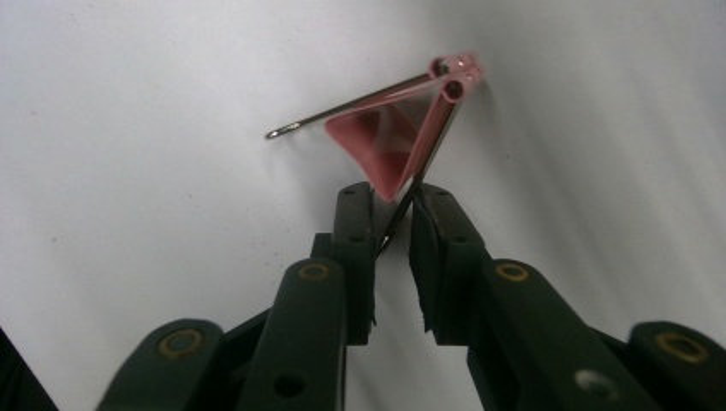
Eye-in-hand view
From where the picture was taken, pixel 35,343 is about 0.113 m away.
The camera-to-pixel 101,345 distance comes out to 0.113 m.
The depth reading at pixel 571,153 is 0.111 m.
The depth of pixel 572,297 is 0.114 m.
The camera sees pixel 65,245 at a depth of 0.111 m.
